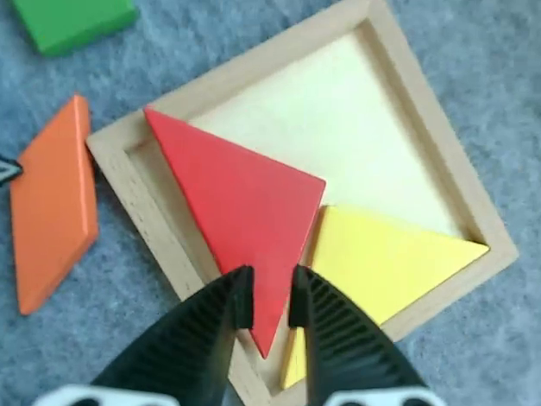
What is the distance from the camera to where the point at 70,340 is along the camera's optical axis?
0.462ft

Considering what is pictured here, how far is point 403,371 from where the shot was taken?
0.08 metres

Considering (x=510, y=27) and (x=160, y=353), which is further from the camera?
(x=510, y=27)

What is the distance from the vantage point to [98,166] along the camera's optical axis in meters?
0.14

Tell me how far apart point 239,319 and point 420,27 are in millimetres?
138

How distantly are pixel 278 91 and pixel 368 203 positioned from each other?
0.06 m

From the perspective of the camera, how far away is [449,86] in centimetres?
16.4

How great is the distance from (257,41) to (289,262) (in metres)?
0.09

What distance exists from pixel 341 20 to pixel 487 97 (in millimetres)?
73

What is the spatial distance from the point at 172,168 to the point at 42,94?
55 mm

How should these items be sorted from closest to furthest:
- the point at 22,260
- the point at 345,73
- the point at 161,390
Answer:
the point at 161,390 < the point at 22,260 < the point at 345,73

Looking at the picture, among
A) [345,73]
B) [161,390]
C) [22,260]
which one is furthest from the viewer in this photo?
[345,73]

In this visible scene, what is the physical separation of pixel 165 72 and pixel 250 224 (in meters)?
0.07

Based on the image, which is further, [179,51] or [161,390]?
[179,51]

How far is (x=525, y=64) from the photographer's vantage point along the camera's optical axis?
170 mm

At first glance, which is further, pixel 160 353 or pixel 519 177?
pixel 519 177

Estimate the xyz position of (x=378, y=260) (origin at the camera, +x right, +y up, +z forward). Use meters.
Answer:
(0.041, -0.022, 0.148)

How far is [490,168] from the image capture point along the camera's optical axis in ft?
0.55

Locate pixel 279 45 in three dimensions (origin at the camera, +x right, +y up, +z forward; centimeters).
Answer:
(0.3, 5.9, 14.5)

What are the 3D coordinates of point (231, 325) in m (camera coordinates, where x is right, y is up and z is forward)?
(-0.011, -0.034, 0.108)

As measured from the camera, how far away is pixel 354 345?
8.9cm

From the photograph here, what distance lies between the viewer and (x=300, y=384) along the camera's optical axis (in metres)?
0.15

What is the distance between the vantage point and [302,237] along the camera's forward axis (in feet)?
0.44
